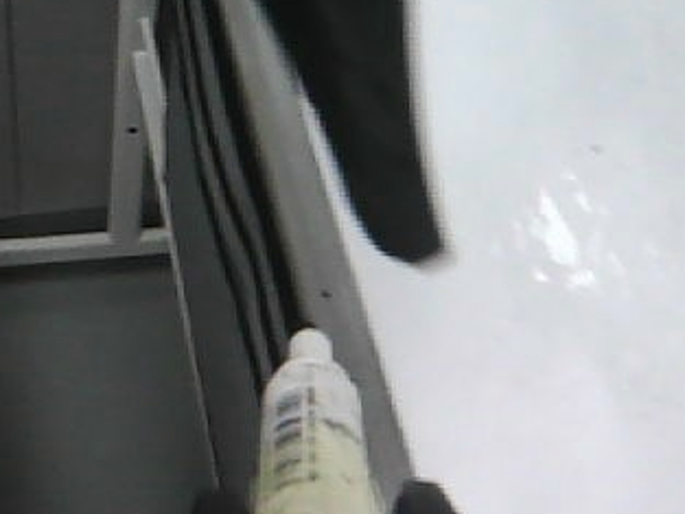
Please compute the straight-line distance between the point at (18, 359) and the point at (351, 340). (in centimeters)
About 97.8 centimetres.
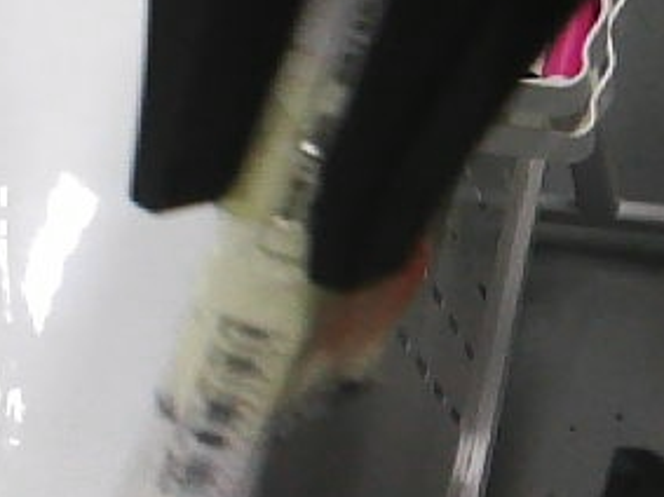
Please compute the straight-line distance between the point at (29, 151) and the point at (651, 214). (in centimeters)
About 98.7 centimetres.
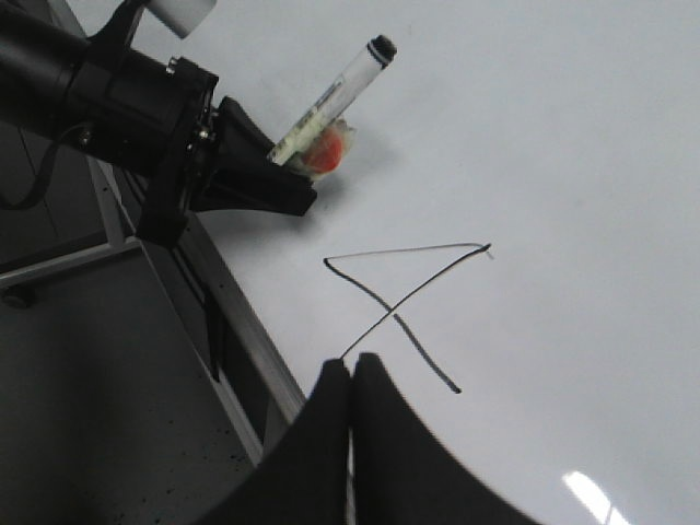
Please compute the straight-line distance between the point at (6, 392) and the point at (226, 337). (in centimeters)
About 102.7 centimetres.
